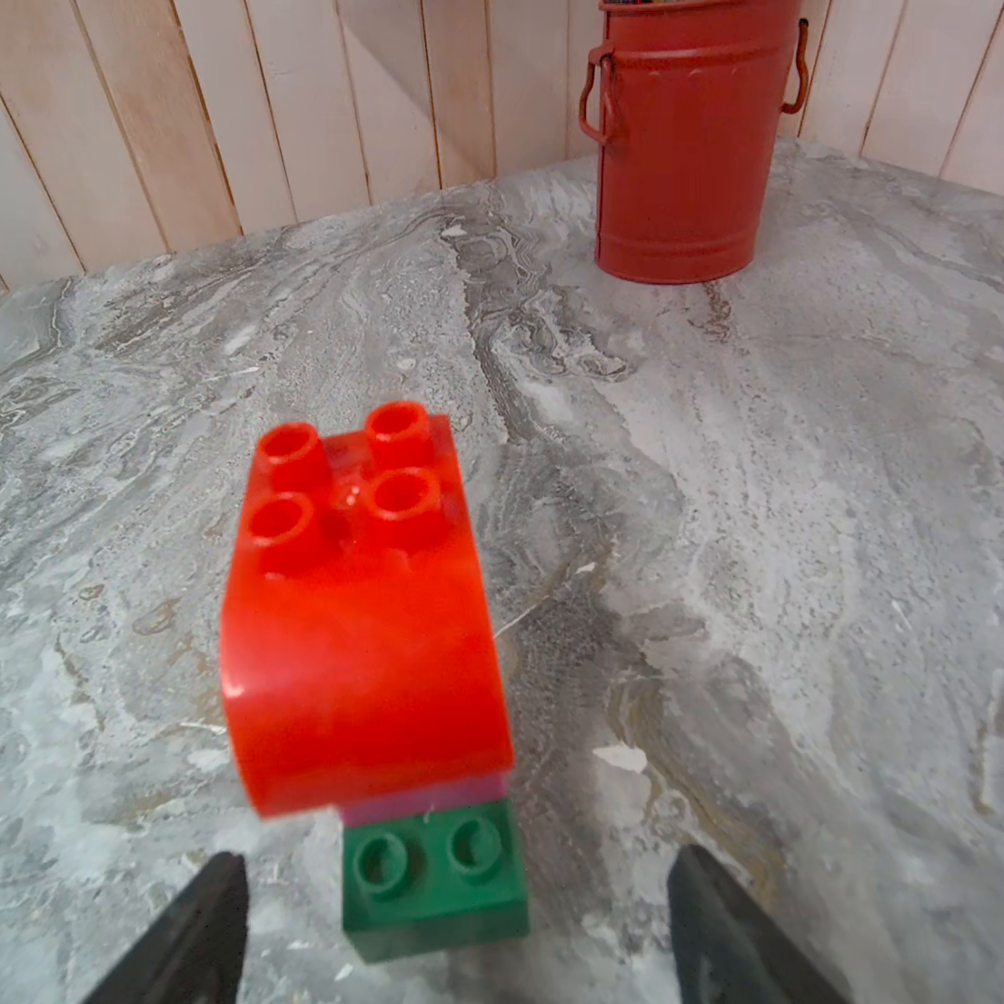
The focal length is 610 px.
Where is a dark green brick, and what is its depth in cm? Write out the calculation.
Pixel: (434, 883)
Edge pixels: (343, 897), (522, 866)
Size in the image = √((522 − 343)² + (897 − 866)²) = 182 px
Physical size ≈ 3.2 cm
Distance = focal length × physical size ÷ size in the image = 610 × 3.2 ÷ 182 = 10.7 cm
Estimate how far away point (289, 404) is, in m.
0.301
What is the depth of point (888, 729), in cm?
15.1
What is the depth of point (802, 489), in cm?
21.4
